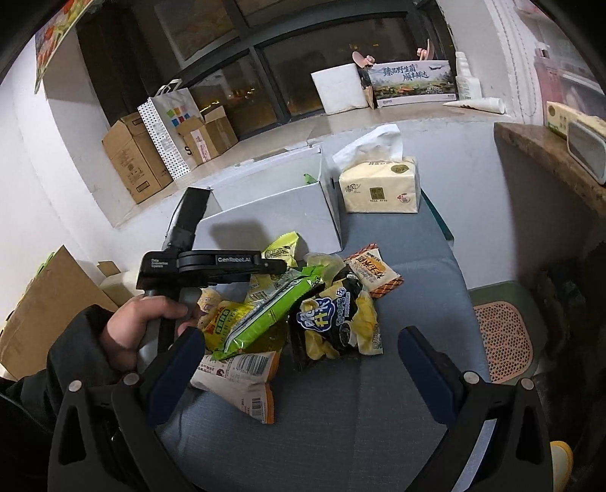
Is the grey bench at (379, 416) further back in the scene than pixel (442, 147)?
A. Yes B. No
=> B.
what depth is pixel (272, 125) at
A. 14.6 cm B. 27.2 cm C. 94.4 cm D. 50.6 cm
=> C.
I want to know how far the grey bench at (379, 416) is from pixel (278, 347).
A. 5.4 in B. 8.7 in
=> A.
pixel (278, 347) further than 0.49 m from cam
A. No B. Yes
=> A.
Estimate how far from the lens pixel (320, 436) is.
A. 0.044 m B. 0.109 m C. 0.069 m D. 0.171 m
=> D.
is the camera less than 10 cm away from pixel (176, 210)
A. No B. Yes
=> A.
